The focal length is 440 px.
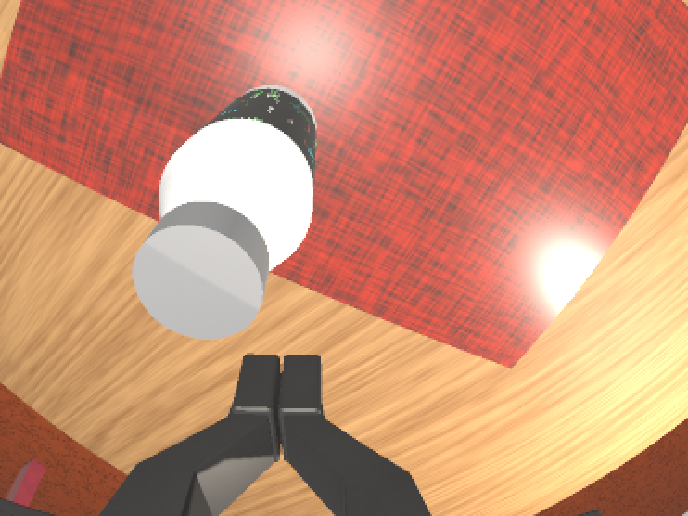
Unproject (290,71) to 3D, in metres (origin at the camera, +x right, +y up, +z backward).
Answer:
(-0.027, 0.095, -0.206)

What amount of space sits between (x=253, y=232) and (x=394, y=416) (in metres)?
0.287

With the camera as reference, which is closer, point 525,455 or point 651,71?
point 651,71

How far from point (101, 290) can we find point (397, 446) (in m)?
0.276

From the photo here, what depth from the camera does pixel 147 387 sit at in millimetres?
317

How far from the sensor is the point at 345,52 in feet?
0.666

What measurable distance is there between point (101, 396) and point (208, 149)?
12.28 inches

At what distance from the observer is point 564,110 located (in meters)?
0.221

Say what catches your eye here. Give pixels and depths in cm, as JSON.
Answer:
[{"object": "bottle", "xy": [214, 242], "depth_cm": 8.6}]

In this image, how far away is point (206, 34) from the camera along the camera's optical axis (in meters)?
0.194

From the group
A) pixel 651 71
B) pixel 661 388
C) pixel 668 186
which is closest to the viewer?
pixel 651 71

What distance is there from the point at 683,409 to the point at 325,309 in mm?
462

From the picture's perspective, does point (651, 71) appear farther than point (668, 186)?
No

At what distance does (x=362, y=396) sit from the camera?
0.326m

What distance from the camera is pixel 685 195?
0.254 meters

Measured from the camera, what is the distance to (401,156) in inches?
9.13

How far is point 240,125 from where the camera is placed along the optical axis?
123 mm

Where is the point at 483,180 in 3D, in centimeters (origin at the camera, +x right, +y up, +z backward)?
(8.1, 4.4, -24.1)
